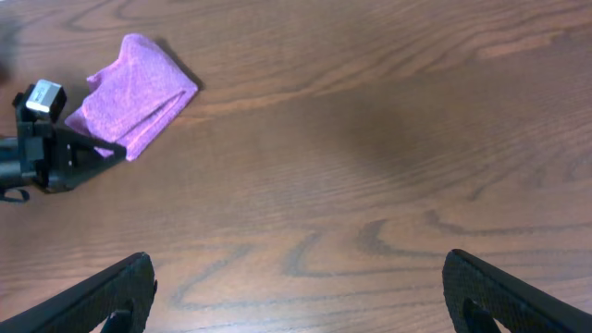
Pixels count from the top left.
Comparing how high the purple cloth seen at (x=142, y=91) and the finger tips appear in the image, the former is higher.
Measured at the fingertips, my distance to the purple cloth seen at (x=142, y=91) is 38.9 cm.
